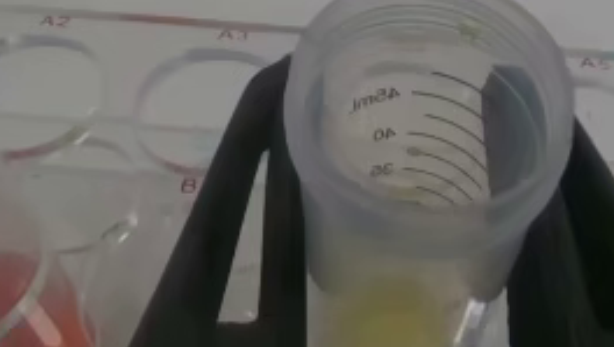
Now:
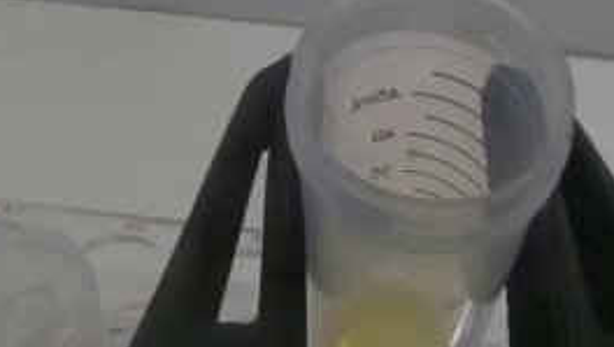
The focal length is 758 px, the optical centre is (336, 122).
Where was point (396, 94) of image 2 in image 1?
moved
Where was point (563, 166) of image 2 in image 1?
on the gripper
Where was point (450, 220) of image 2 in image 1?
moved
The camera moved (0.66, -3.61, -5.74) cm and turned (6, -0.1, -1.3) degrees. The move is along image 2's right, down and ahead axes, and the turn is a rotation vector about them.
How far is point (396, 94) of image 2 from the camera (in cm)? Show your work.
In image 1: it moved, so can't triangulate
Depth ≈ 12.2 cm
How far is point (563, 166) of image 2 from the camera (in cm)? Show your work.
In image 1: it moves with the camera, so can't triangulate
Depth ≈ 9.9 cm
